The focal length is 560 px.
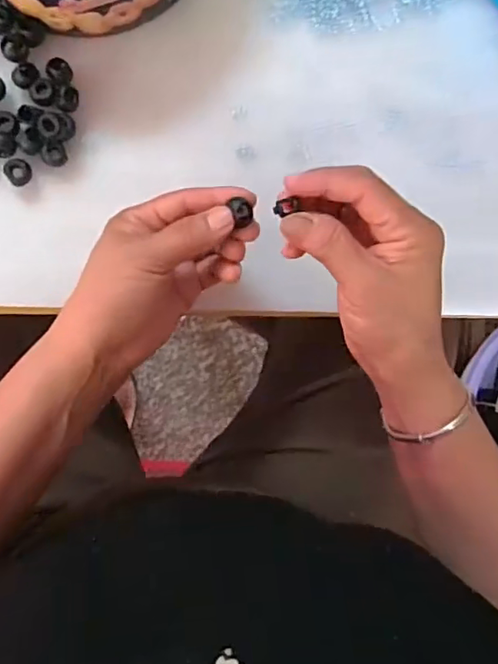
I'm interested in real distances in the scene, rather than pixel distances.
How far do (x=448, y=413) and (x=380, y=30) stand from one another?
290 mm

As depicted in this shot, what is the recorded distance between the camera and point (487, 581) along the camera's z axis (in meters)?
0.325

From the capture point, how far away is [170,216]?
1.063 ft

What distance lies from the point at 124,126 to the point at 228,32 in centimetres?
10.2

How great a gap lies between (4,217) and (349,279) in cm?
23.6

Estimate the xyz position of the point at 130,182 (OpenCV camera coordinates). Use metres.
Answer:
(-0.084, -0.105, 0.381)

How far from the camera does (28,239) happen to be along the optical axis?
37.4 cm

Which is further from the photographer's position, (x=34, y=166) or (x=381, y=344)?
(x=34, y=166)

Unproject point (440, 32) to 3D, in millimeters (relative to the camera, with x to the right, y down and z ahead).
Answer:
(150, -235, 428)

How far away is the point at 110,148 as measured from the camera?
0.374m

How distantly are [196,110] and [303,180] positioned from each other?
0.142 meters

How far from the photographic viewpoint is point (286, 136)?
404mm

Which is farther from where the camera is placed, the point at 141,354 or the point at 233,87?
the point at 233,87

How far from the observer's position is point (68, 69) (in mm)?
356

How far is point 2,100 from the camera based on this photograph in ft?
1.161

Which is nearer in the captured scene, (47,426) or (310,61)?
(47,426)

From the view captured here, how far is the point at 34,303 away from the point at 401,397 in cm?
25.0

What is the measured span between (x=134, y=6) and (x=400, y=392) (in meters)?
0.297

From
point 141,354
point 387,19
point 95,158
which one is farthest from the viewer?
point 387,19

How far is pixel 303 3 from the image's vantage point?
0.395 m

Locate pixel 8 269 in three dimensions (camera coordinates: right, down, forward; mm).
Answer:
(-166, -43, 373)

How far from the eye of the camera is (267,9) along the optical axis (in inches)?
15.40

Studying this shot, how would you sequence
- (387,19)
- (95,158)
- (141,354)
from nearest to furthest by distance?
(141,354) < (95,158) < (387,19)
